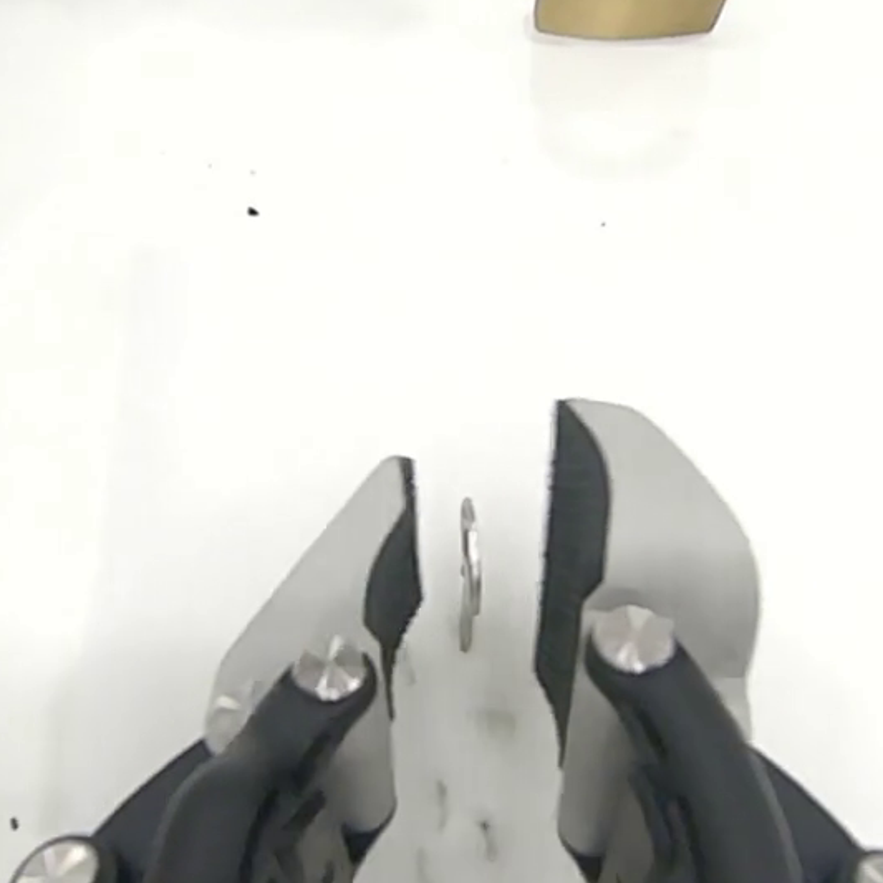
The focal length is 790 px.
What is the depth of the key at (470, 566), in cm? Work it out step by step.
True size ~ 2.9 cm
Endpoints: (470, 497), (470, 650)
Size in pixels = 650 - 497 = 153 px
Depth = focal length * true size / size in pixels = 790 * 2.9 / 153 = 15.0 cm
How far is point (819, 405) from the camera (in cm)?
16.6
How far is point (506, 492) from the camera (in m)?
0.158
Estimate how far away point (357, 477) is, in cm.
15.8
